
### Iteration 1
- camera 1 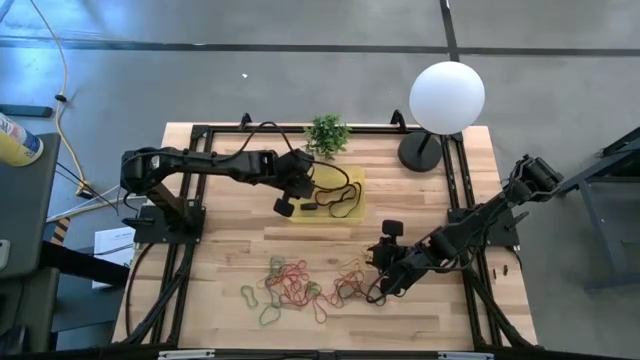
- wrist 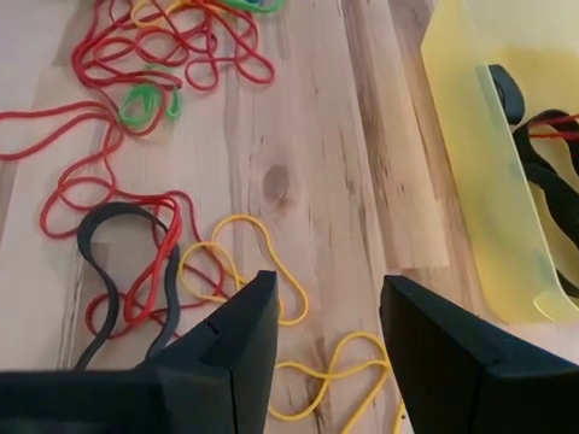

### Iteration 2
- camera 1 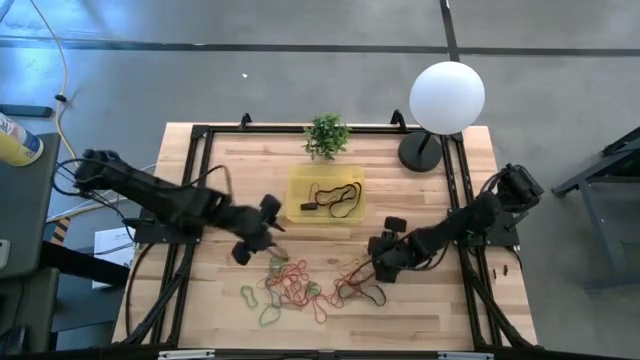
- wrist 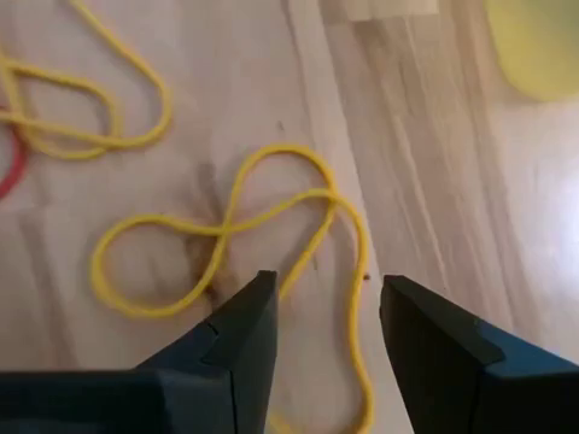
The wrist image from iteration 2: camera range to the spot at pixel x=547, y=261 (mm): 131
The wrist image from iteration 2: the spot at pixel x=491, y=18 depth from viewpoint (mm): 135
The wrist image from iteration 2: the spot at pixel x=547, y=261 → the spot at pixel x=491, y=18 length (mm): 87
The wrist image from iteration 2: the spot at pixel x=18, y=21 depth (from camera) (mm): 110
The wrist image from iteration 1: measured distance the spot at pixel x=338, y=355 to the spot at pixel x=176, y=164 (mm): 150
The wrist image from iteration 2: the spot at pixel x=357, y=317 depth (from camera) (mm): 118
